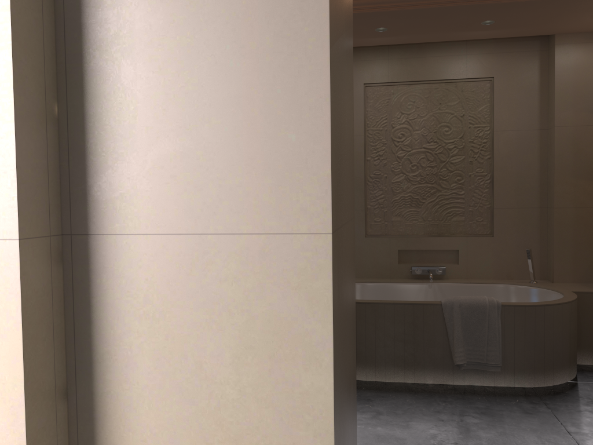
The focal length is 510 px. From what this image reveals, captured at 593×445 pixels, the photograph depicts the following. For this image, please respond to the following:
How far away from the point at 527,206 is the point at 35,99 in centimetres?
414

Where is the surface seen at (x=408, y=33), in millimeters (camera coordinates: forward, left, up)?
(3966, -865, 1456)

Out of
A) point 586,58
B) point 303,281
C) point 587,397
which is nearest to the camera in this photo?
point 303,281

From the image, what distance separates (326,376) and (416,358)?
8.99 ft

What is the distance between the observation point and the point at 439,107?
4.35 meters

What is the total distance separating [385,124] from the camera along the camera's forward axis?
174 inches

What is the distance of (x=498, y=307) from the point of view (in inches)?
129

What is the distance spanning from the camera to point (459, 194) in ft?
14.3

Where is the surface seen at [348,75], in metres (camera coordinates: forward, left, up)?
(1.33, -0.13, 0.38)

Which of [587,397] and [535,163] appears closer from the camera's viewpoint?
[587,397]

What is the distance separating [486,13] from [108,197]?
3426mm

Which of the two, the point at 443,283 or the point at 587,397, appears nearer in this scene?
the point at 587,397

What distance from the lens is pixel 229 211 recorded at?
0.86 m

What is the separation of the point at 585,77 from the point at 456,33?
3.52 feet

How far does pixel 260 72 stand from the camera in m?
0.84

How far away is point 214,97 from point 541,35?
4158mm

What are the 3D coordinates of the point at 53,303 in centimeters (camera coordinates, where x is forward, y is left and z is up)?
(88, 42, -14)

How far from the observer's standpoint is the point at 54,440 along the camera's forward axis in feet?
2.90

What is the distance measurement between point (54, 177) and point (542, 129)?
4.17 metres

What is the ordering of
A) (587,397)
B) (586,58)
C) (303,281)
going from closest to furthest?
1. (303,281)
2. (587,397)
3. (586,58)

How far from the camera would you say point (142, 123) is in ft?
2.88

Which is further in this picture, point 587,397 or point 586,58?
point 586,58

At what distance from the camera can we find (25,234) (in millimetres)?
813
